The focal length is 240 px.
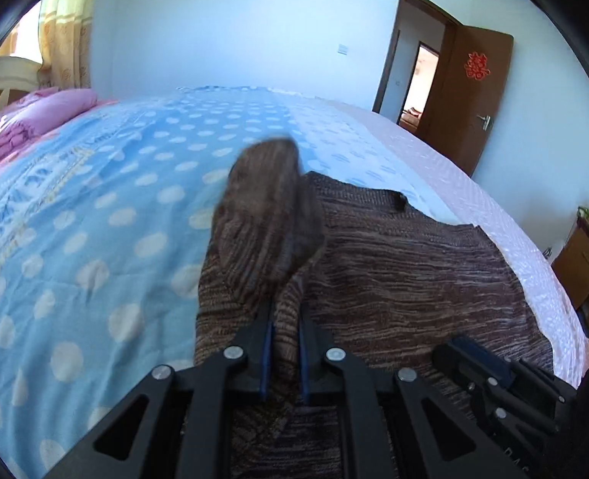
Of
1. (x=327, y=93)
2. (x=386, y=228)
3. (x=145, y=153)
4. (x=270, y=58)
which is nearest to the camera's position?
(x=386, y=228)

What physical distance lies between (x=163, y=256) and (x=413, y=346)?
189 mm

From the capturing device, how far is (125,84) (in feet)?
4.34

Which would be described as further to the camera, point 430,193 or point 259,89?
point 259,89

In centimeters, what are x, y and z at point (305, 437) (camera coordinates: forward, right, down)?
(8.1, 0.6, 9.2)

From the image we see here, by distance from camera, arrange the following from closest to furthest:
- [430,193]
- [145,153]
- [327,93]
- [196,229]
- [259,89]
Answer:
[196,229]
[145,153]
[430,193]
[259,89]
[327,93]

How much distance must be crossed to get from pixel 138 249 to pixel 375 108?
4159 mm

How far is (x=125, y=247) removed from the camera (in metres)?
0.16

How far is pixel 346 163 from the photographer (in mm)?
334

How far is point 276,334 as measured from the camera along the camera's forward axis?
97 millimetres

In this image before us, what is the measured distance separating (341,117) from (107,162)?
0.63m

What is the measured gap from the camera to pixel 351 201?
241 mm

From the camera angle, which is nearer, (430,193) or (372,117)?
(430,193)

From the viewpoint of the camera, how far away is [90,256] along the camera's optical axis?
0.459ft

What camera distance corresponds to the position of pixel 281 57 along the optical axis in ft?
5.06

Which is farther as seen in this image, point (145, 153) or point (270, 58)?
point (270, 58)

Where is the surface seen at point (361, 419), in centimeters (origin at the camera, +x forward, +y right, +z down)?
(4.4, 1.8, 4.5)

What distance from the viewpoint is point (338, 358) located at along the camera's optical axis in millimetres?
70

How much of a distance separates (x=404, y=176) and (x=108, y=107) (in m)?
1.01

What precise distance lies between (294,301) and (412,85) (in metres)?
4.65

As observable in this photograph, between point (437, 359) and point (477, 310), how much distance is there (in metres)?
0.09

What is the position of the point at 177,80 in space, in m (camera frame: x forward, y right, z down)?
(1.478, -0.974, -1.381)

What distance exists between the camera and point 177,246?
0.17 meters
